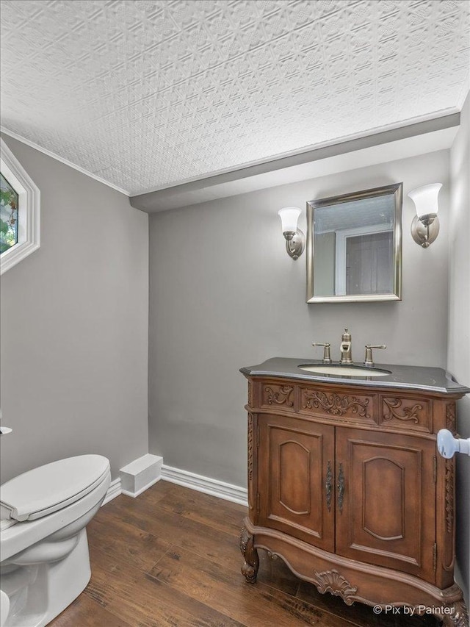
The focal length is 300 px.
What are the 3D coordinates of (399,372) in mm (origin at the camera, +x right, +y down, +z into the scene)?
(732, 261, 1315)

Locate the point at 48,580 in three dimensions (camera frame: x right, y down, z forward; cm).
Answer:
(-73, 104, 115)

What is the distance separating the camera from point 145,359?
2268mm

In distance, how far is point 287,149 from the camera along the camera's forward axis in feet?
5.09

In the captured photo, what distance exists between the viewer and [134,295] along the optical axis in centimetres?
217

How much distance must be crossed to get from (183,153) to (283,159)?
541 mm

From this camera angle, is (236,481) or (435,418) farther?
(236,481)

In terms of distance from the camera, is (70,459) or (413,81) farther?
(70,459)

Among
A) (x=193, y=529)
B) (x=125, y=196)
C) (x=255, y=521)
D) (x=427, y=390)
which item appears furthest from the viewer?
(x=125, y=196)

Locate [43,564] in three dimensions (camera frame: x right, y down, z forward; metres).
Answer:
(-0.75, 0.98, 1.16)

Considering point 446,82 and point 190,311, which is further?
point 190,311

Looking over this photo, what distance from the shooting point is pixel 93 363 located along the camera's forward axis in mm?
1823

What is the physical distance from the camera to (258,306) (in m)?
1.89

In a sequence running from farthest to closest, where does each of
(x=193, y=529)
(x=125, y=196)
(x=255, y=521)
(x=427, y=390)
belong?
(x=125, y=196) > (x=193, y=529) > (x=255, y=521) > (x=427, y=390)

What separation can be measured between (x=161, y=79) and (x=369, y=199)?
113cm

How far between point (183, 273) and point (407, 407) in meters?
1.61

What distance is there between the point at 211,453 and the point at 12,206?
6.00 ft

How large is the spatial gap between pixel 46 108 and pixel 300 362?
64.7 inches

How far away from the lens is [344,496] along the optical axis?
1146mm

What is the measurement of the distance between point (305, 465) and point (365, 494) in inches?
9.2

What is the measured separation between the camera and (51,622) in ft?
3.76

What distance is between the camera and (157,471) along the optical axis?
7.16ft

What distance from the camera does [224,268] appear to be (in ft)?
6.60
